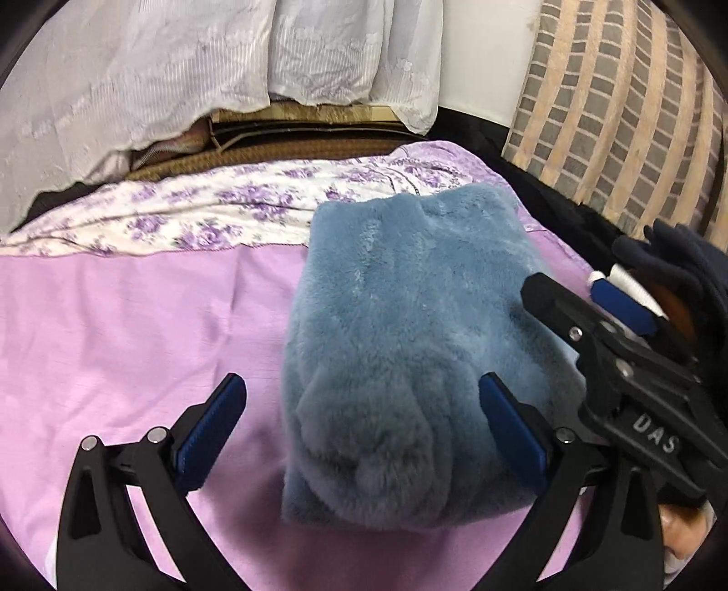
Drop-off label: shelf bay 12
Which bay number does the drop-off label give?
Bay 12
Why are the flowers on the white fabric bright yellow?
They aren't yellow; the flowers on the white fabric are purple.
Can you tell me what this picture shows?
A folded, fluffy blue item lies on a lilac sheet, with the dark jaws of a gripper in front of it.
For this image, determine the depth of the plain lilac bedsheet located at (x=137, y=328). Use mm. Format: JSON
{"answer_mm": 173}
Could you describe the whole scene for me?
A soft blue folded item rests on a smooth lilac sheet, next to a strip of white fabric with purple flowers. Pale cloth hangs at the back, and a checked beige and grey fabric hangs at the upper right. Black gripper parts with blue pads reach in from the bottom and right, and part of a hand shows near the lower right.
